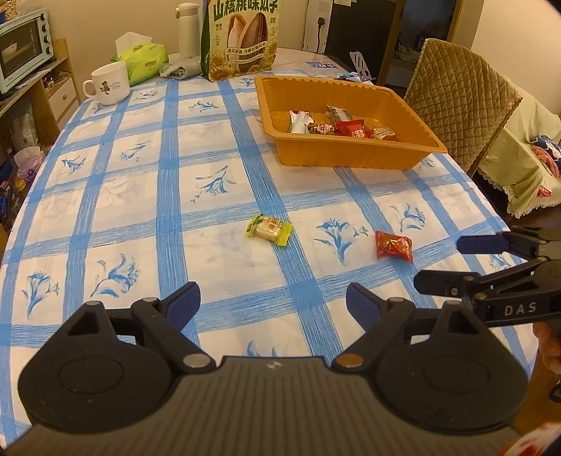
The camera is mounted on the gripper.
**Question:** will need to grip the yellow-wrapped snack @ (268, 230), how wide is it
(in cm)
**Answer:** 2.5 centimeters.

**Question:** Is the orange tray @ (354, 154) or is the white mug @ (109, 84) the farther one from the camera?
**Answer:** The white mug.

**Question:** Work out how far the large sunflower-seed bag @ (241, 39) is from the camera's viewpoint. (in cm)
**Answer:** 48.8 centimeters.

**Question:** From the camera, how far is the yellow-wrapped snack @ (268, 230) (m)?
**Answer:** 0.268 meters.

